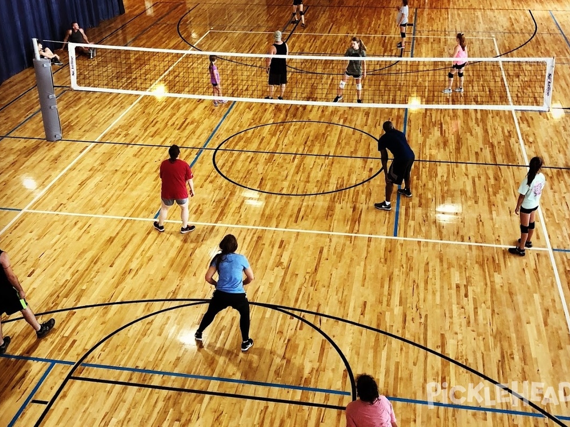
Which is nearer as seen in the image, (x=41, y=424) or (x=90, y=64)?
(x=41, y=424)

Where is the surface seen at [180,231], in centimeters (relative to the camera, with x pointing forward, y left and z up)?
(982, 154, -27)

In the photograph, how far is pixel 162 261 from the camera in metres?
9.16

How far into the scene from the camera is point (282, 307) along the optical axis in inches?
325

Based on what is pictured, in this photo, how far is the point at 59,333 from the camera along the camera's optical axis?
7.91 meters

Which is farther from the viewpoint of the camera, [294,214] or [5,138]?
[5,138]

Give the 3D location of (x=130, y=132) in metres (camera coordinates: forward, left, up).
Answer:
(12.96, 3.01, 1.57)

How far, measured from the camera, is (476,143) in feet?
40.4

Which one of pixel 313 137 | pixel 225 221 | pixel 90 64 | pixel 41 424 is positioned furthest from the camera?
pixel 90 64

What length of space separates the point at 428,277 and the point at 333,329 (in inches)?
64.8

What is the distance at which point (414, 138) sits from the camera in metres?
12.5

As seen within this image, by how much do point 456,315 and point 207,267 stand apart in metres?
3.31

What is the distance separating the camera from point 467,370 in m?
7.18

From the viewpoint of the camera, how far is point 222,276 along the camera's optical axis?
22.8ft

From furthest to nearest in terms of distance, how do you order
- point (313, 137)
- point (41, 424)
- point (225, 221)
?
point (313, 137)
point (225, 221)
point (41, 424)

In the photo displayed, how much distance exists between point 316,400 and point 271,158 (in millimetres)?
5751

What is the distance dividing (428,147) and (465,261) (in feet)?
11.9

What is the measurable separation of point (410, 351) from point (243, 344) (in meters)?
1.88

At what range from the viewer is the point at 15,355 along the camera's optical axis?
758 cm

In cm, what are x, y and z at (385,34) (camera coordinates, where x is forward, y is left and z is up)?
(1923, -293, 521)

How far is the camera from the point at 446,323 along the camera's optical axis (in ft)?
25.9

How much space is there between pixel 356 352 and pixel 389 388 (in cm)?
64
